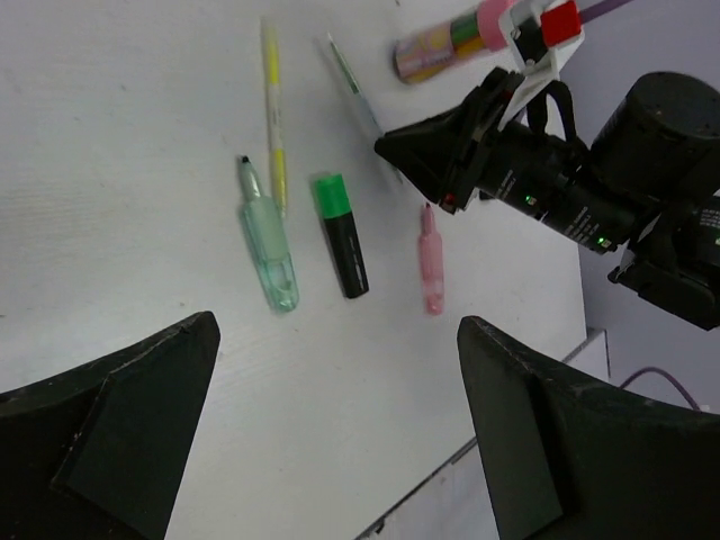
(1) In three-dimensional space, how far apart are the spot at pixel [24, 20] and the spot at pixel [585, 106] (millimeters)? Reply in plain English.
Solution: The distance separating the spot at pixel [24, 20] and the spot at pixel [585, 106] is roughly 763 millimeters.
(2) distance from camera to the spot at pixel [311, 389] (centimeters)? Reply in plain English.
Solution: The camera is separated from the spot at pixel [311, 389] by 36.0 centimeters.
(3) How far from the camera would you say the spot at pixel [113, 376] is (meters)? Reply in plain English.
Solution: The distance from the camera to the spot at pixel [113, 376] is 0.090 meters.
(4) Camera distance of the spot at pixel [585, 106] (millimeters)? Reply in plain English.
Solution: Looking through the camera, the spot at pixel [585, 106] is about 727 millimeters away.
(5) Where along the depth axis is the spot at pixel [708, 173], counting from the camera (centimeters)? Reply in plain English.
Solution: The camera sees the spot at pixel [708, 173] at a depth of 25.1 centimeters.
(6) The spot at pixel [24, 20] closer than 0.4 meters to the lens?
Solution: yes
